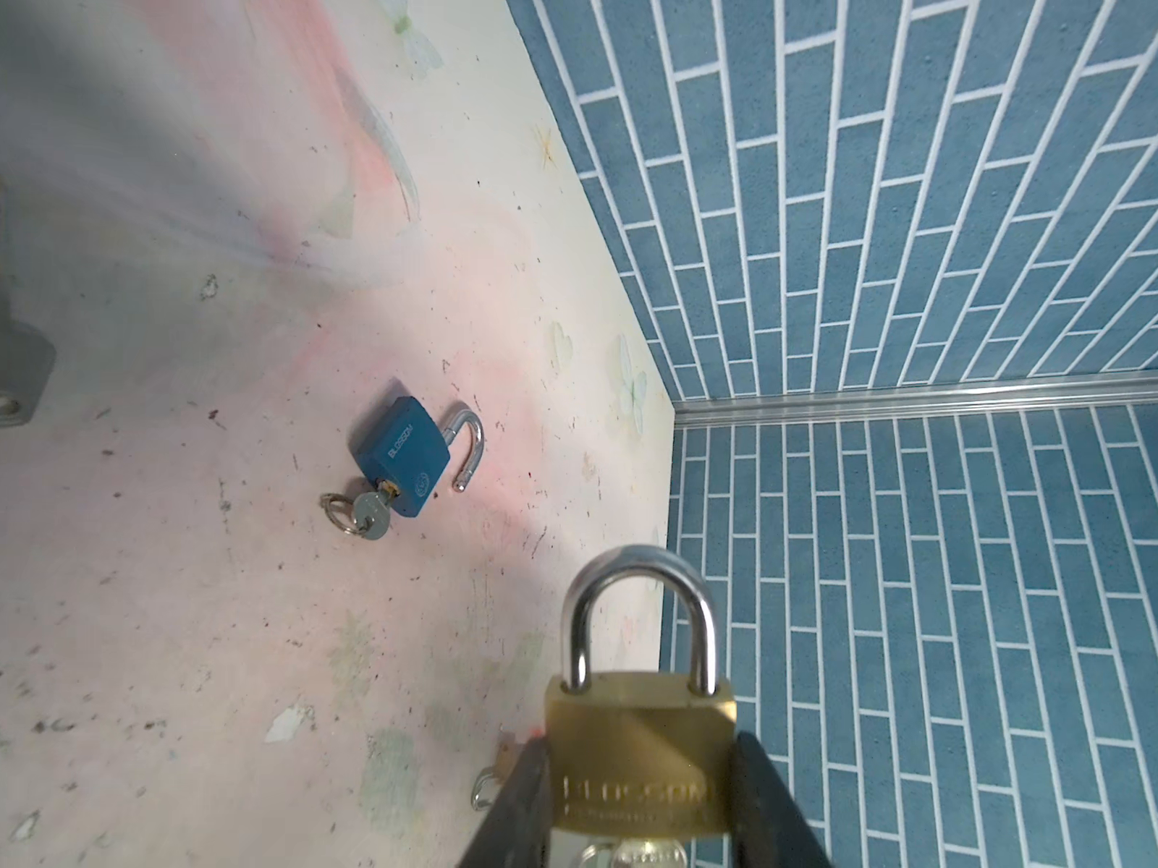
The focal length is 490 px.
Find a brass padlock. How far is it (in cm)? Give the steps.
Pixel: (638, 730)
Opposite edges: (546, 692), (732, 692)
Apparent span = 732 − 546 = 186 px
Actual span ≈ 3.5 cm
Depth = focal length × actual span ÷ apparent span = 490 × 3.5 ÷ 186 = 9.2 cm
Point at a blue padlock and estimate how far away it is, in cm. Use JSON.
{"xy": [402, 456], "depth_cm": 20.7}
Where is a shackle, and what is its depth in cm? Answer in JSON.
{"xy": [624, 562], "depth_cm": 9.0}
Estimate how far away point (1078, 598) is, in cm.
61.2
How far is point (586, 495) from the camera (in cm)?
43.0
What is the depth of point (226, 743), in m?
0.152
